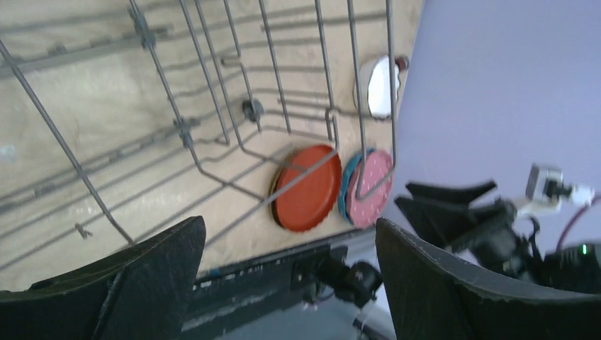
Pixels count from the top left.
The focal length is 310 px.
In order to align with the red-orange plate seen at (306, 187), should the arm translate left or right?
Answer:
right
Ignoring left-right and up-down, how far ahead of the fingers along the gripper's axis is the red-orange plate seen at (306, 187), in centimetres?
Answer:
28.5 centimetres
